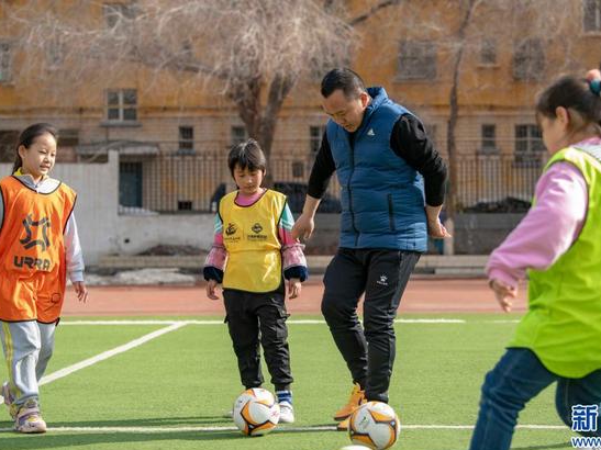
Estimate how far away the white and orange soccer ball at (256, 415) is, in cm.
657.8
